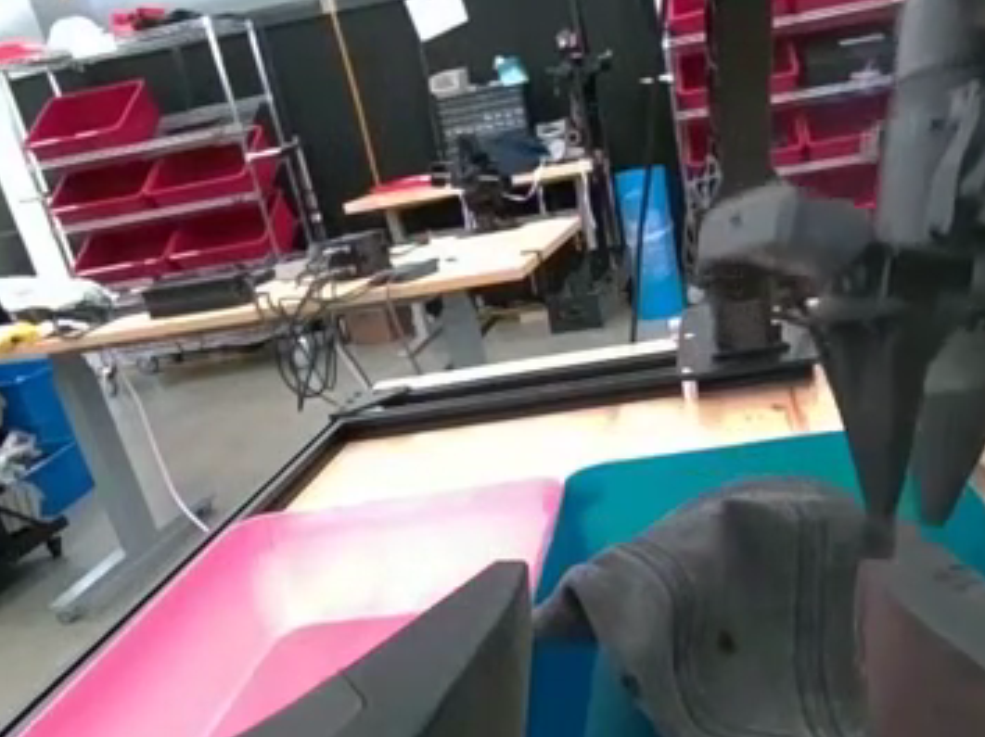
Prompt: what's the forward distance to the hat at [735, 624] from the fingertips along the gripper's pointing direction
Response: 0.218 m

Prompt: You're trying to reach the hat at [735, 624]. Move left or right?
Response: right

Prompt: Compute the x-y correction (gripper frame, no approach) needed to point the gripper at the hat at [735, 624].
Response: right: 0.036 m, then down: 0.133 m

